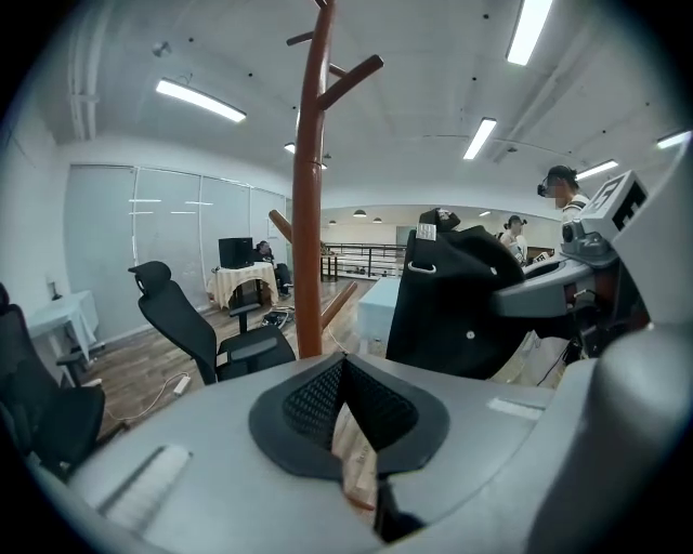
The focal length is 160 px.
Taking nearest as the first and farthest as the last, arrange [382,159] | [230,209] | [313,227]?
[313,227]
[230,209]
[382,159]

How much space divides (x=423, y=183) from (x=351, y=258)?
2.794 metres

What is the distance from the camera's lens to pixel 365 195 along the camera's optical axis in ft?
13.532

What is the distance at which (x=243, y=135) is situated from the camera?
7.810 feet

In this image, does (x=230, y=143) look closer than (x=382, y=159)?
Yes

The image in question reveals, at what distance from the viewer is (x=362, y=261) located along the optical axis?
462.9cm

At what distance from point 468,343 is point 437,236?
0.345ft

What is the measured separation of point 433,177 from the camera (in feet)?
11.208

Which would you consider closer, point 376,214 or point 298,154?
point 298,154

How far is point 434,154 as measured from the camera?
318.4 centimetres

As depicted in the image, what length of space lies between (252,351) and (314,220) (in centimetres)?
78.1

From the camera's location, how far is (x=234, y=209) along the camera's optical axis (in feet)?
8.902

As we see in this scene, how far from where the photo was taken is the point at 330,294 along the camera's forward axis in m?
3.468

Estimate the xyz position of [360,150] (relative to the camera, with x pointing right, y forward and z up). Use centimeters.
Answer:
(36.4, 360.7, 318.9)

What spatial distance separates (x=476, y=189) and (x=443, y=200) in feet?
3.070

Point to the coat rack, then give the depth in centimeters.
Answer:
(310, 216), 16.8 centimeters

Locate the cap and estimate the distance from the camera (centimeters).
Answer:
[450,303], 13.0 centimeters

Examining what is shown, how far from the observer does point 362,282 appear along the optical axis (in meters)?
4.283

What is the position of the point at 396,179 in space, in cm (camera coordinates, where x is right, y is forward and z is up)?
(130.2, 372.9, 244.7)
